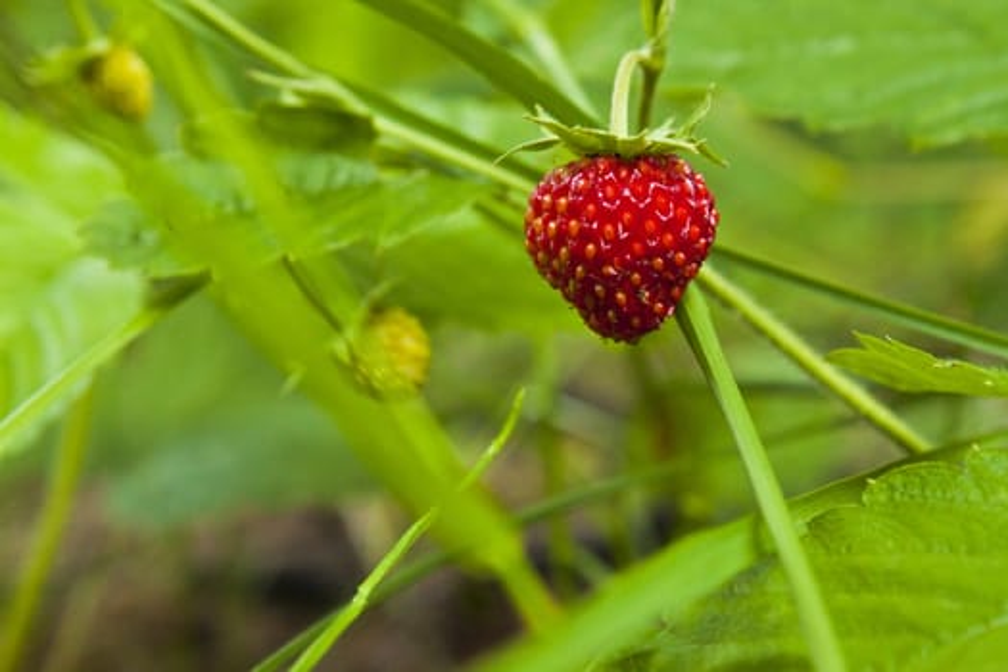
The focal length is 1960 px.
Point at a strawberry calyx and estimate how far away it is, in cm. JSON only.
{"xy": [619, 141], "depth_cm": 14.6}
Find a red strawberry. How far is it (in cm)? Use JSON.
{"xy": [621, 237], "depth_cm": 14.5}
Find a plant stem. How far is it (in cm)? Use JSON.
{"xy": [813, 361], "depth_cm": 16.1}
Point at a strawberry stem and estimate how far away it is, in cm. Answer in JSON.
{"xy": [623, 93], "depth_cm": 14.5}
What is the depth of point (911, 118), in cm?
20.6
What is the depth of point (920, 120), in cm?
20.5
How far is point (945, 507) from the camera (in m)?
0.14
